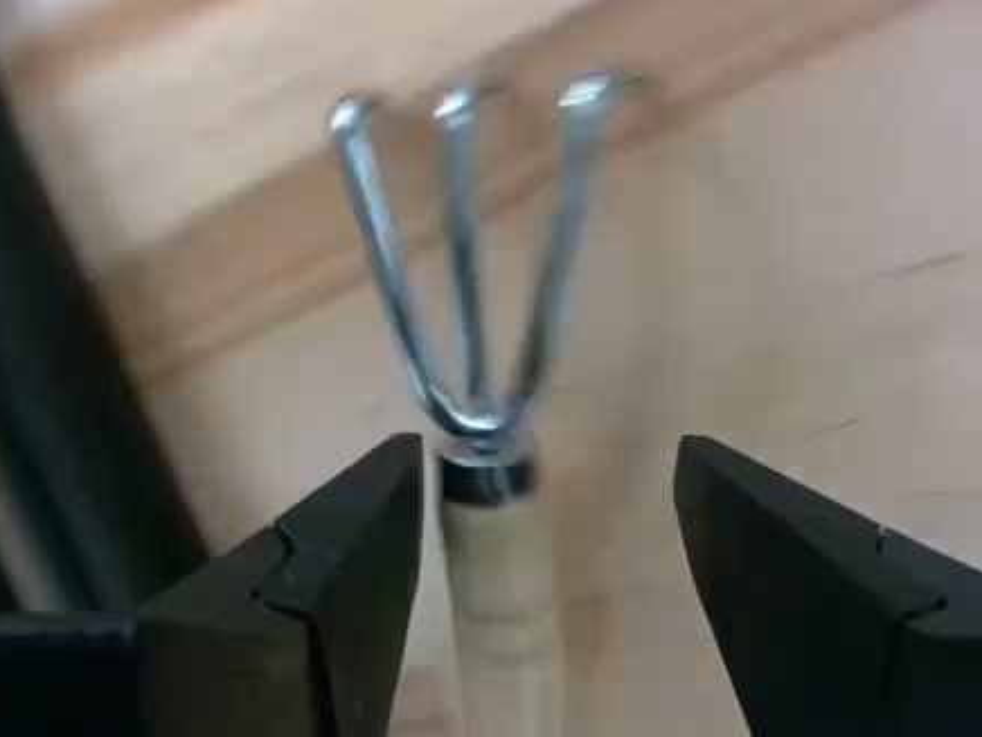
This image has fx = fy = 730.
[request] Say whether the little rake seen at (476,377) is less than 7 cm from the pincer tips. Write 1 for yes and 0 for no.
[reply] 1
